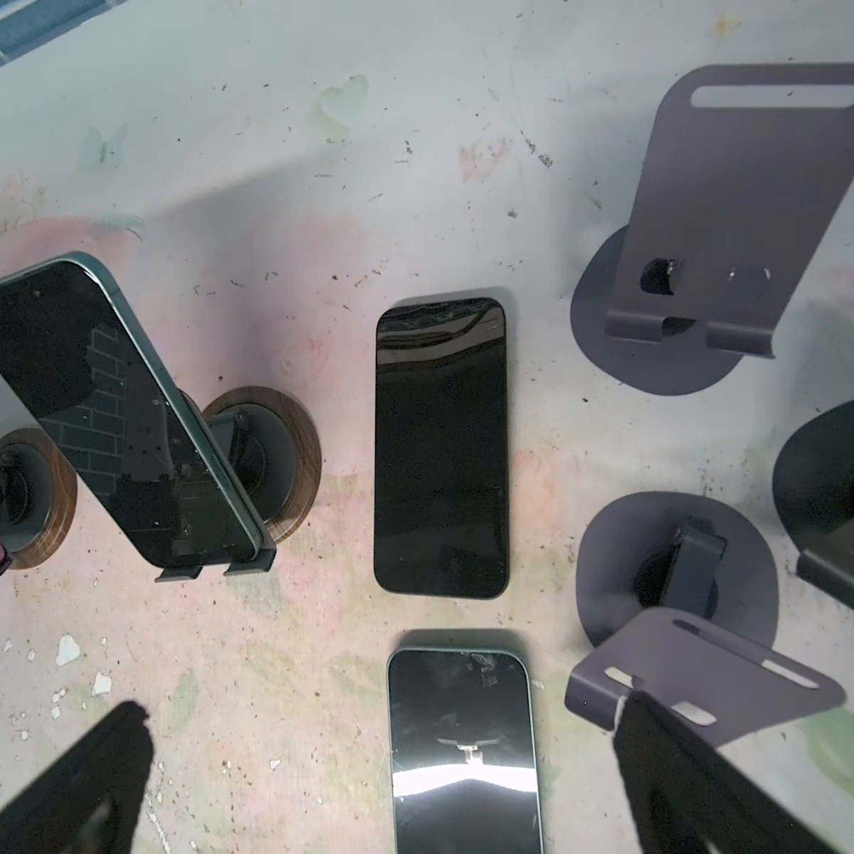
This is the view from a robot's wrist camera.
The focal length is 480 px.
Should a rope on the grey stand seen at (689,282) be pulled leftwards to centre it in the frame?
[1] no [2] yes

2

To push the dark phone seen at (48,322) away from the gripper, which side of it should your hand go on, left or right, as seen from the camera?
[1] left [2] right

2

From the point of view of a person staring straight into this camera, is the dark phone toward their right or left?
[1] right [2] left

1

